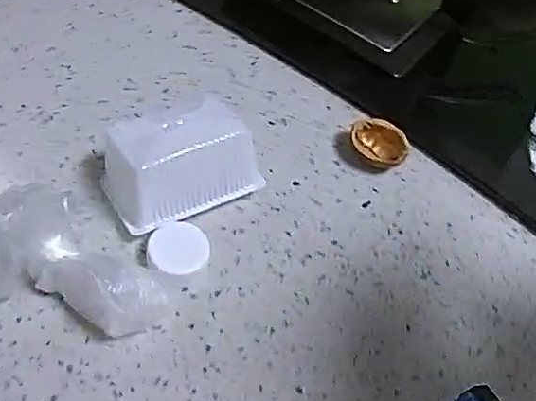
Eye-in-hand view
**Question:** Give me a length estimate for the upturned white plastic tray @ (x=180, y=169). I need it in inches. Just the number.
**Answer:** 3.2

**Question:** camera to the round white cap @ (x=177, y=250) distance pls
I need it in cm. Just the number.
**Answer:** 29.1

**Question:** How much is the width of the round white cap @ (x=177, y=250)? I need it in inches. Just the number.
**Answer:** 1.3

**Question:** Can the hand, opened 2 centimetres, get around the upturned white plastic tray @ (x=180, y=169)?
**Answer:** No

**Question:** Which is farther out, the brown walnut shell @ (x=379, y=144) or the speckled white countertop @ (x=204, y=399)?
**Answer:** brown walnut shell

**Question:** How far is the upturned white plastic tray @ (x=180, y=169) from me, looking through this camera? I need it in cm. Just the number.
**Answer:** 28.7

